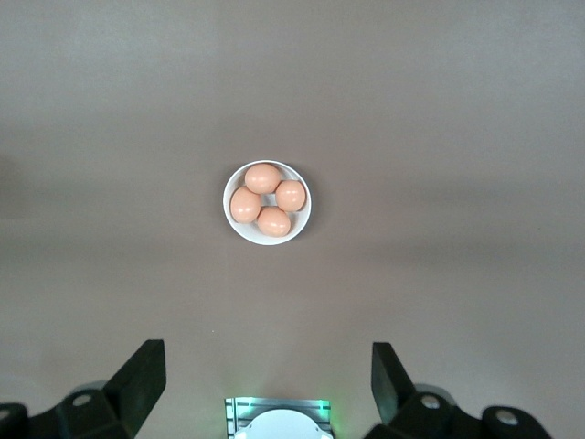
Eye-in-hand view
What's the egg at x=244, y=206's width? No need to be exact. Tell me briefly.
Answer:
It measures about 4cm.
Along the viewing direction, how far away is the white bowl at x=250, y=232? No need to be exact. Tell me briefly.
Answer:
50cm.
